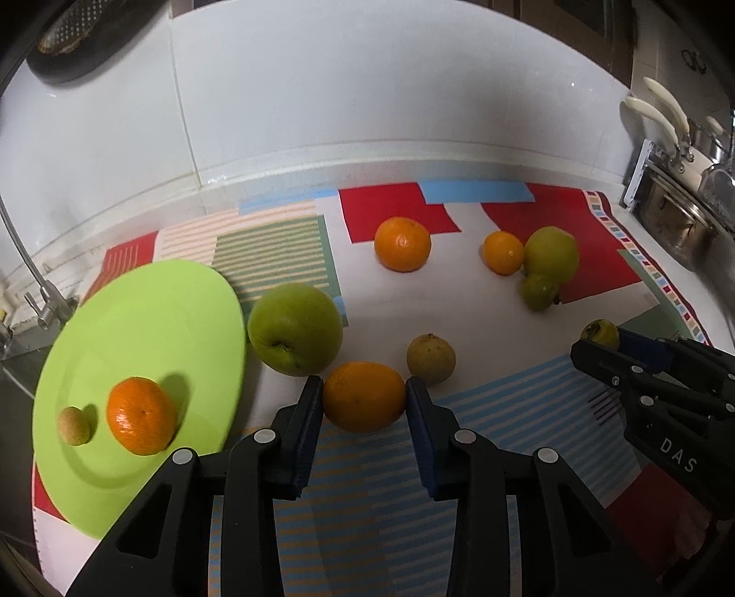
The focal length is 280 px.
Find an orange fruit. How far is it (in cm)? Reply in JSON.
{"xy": [363, 397], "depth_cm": 10.3}
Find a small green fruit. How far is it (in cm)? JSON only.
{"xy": [539, 291], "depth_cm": 17.1}
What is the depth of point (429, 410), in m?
0.09
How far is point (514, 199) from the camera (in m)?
0.28
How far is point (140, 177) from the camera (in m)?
0.21
